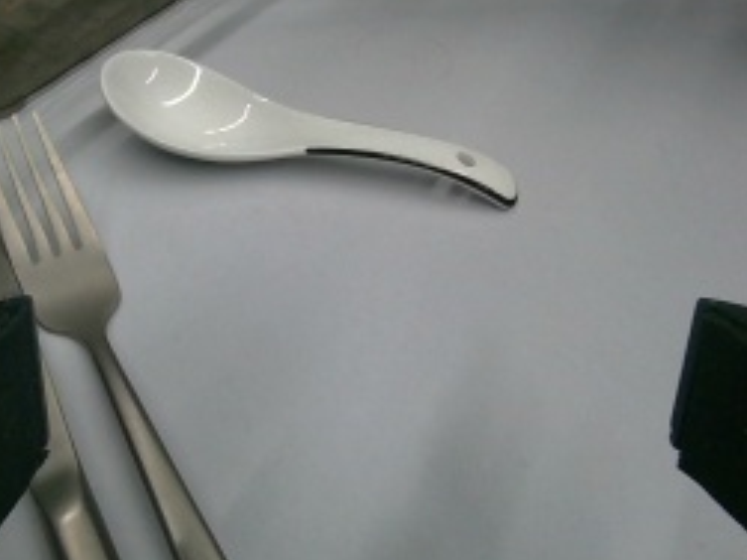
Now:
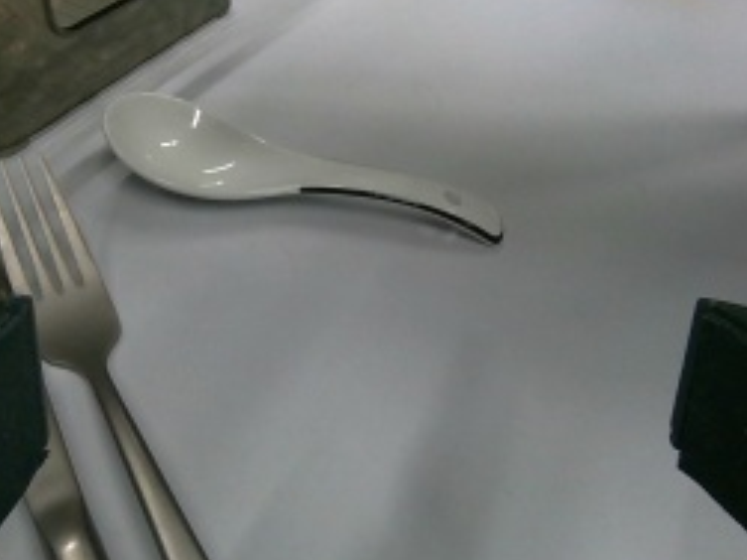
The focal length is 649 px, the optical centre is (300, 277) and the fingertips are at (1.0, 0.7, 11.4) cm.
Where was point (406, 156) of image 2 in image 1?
[417, 116]
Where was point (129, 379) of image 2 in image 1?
[129, 347]
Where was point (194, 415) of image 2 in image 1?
[196, 383]
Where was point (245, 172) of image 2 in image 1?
[249, 132]
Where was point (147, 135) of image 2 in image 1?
[147, 94]
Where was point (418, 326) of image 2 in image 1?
[429, 293]
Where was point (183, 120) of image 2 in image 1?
[183, 78]
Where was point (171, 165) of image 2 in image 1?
[172, 125]
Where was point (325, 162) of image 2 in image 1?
[333, 121]
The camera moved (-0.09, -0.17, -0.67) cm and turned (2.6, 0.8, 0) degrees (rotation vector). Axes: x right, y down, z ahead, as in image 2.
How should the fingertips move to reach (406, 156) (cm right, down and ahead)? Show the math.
Same point in image 1: (417, 116)
Lens distortion: small
Without the rotation = (417, 116) rotated by (-2.6, -0.8, 0) degrees = (407, 147)
Shift in y = 147 - 156 = -9 px, too small to triangulate
Depth ≈ 24.6 cm
Right of the camera = (x - centre x) × depth / focal length = (406 - 300) × 24.6 / 649 = 4.0 cm
Down from the camera = (y - centre y) × depth / focal length = (156 - 277) × 24.6 / 649 = -4.6 cm
Offset = (right, down, depth) - fingertips = (4.0, -4.6, 24.6) - (1.0, 0.7, 11.4) = (3.0, -5.3, 13.2) cm
Would closing now pinch that exact spot? no
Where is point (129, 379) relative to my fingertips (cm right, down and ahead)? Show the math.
Same point in image 1: (129, 347)
Lens distortion: small
Without the rotation = (129, 347) rotated by (-2.6, -0.8, 0) degrees = (118, 377)
Shift in x = 118 - 129 = -11 px
Pixels from centre = 118 - 300 = -182 px
Depth = (focal length × move right - pixels from centre × move ahead) / shift = (649 × (-0.09) - (-182) × (-0.67)) / (-11) = (-58.41 - 121.94) / (-11) = -180.35 / (-11) = 16.4 cm
Right of the camera = (x - centre x) × depth / focal length = (129 - 300) × 16.4 / 649 = -4.3 cm
Down from the camera = (y - centre y) × depth / focal length = (379 - 277) × 16.4 / 649 = 2.6 cm
Offset = (right, down, depth) - fingertips = (-4.3, 2.6, 16.4) - (1.0, 0.7, 11.4) = (-5.3, 1.9, 5.0) cm
Would closing now pinch that exact spot? no
